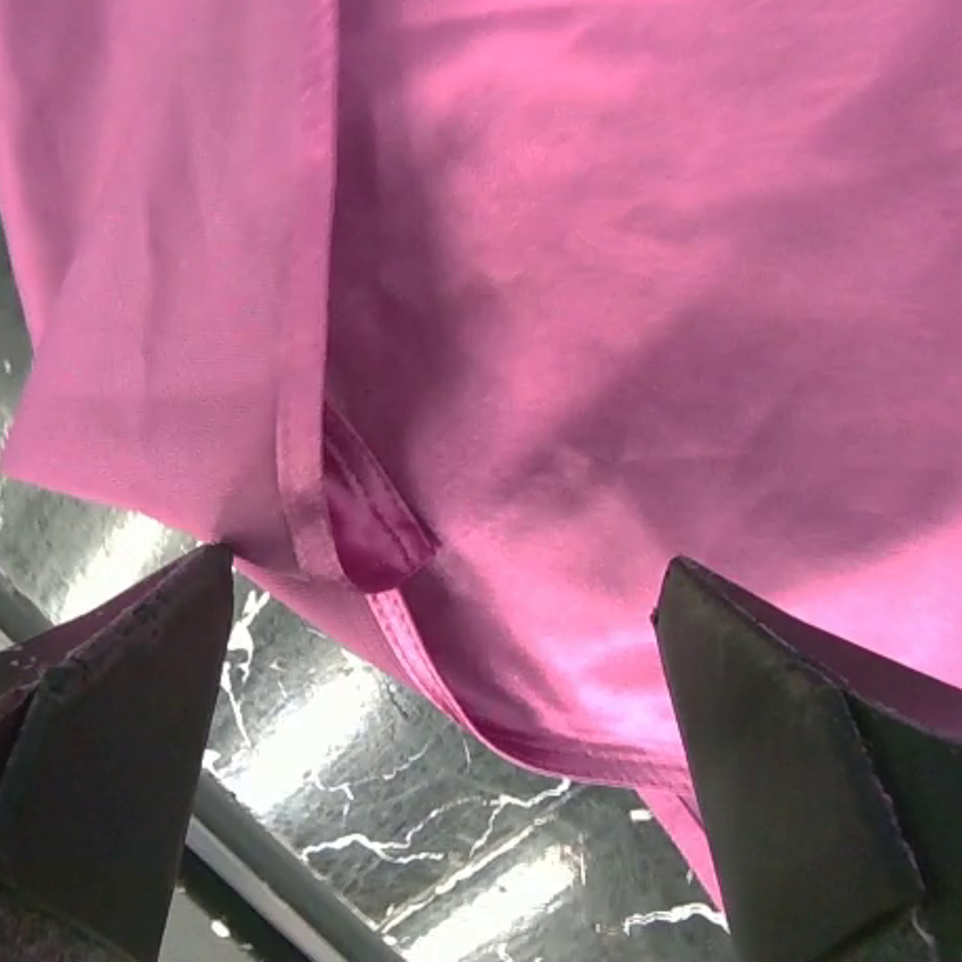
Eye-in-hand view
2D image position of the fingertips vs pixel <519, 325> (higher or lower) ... lower
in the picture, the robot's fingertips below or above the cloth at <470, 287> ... below
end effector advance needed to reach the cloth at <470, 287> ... 51 mm
